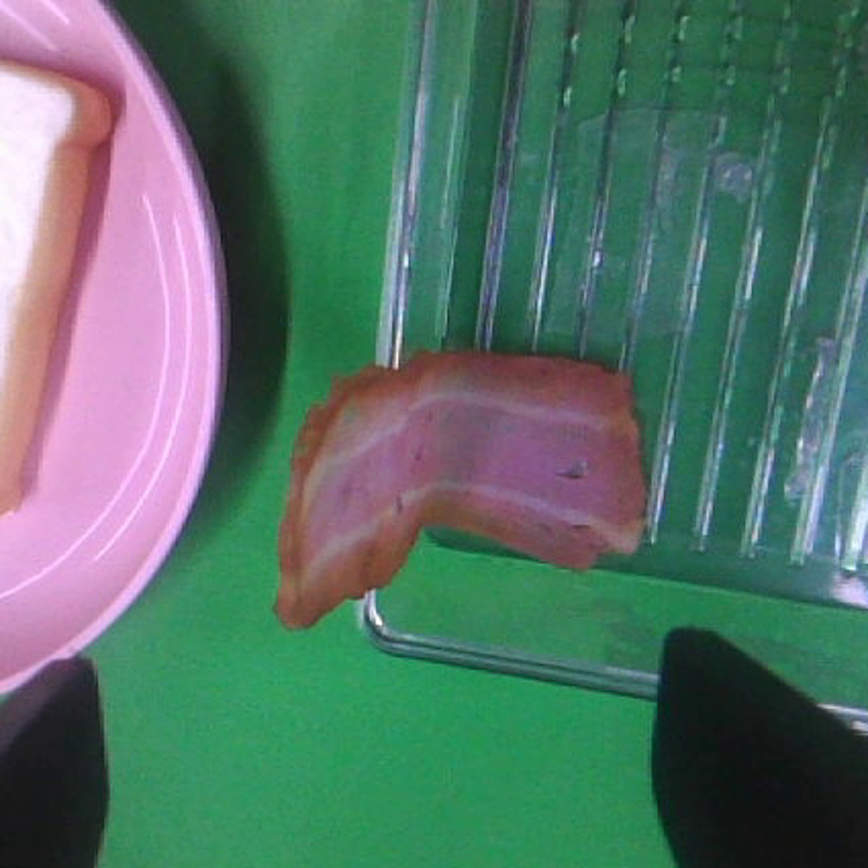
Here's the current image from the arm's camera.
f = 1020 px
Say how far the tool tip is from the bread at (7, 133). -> About 0.160 m.
